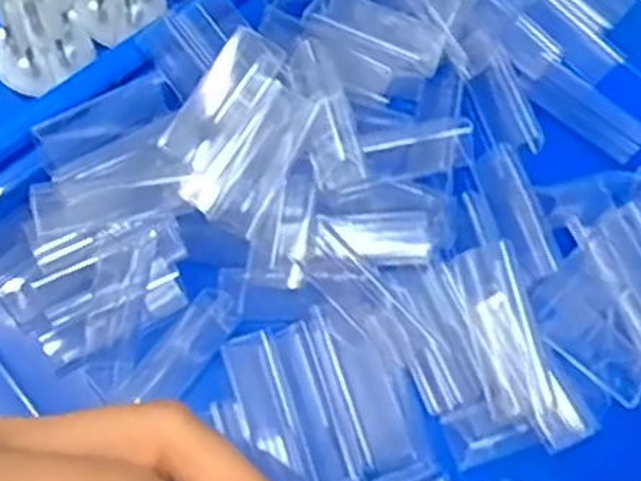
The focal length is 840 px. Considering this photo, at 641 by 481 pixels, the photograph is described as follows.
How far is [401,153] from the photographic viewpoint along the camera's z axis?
32.6cm

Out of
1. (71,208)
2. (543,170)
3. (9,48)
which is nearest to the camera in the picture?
(71,208)

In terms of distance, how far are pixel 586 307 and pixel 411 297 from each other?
0.068m

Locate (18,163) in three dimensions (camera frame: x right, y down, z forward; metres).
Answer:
(-0.108, -0.027, 0.289)

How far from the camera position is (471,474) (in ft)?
0.999

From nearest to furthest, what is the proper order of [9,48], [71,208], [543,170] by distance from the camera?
[71,208] → [9,48] → [543,170]

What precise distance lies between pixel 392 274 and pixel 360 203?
2.8cm

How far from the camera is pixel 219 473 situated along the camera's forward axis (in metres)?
0.211

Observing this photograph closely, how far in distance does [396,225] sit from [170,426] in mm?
136

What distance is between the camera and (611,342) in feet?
1.069

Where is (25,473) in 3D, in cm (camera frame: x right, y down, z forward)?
(-6.5, 5.1, 18.6)

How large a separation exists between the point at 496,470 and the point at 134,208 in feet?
0.499

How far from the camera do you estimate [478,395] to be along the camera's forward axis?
12.08 inches

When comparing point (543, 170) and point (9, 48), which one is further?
point (543, 170)

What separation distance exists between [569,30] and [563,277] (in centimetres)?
11.2

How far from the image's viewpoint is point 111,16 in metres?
0.335

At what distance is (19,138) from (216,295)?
9.1 centimetres

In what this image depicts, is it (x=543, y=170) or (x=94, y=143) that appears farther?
(x=543, y=170)

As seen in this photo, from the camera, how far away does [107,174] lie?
0.289 m

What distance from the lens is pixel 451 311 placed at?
1.016 ft

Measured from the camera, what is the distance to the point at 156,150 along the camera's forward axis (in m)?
0.296

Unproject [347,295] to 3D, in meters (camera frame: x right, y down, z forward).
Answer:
(0.009, 0.019, 0.305)

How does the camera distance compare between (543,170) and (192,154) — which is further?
(543,170)
